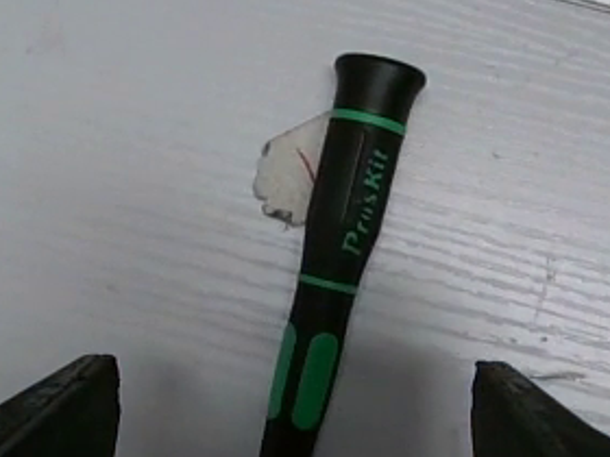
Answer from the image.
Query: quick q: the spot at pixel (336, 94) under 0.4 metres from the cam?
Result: Yes.
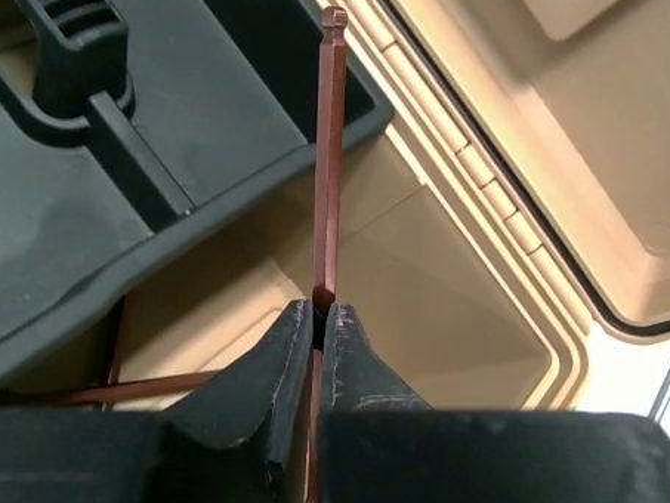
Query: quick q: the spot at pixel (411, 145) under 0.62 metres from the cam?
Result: Yes.
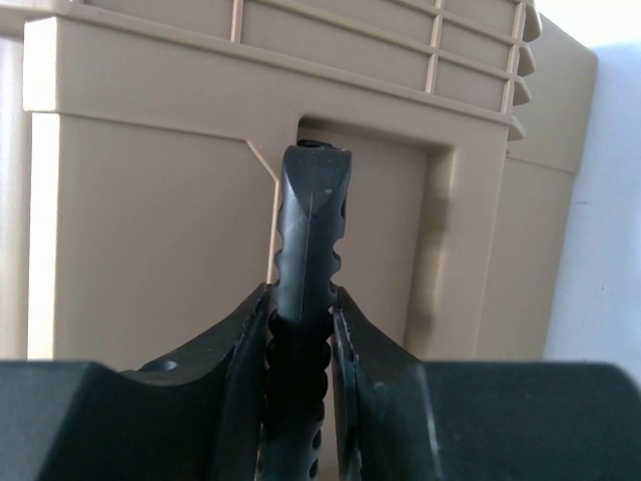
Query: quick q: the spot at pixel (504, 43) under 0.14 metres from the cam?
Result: No.
